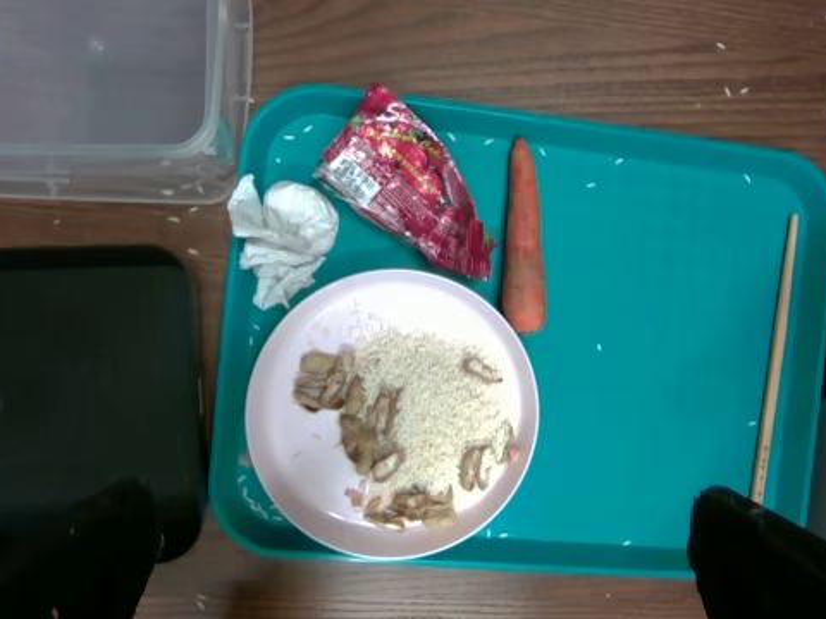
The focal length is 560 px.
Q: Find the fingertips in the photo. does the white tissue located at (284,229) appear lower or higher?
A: higher
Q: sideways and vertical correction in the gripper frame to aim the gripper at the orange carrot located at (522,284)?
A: right by 6.1cm; down by 6.9cm
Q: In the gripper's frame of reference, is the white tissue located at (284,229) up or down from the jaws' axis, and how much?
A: down by 3.0cm
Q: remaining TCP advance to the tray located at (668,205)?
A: 31.5cm
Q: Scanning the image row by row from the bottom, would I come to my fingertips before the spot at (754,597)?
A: nope
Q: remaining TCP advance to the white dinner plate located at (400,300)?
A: 25.9cm
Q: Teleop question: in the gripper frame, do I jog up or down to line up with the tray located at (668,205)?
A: down
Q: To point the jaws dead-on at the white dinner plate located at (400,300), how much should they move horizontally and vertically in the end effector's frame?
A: left by 1.7cm; down by 8.1cm
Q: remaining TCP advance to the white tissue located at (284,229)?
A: 24.9cm
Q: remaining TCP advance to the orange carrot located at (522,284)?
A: 25.7cm
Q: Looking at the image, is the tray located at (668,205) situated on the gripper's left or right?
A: right
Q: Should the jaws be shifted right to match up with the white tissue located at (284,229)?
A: nope
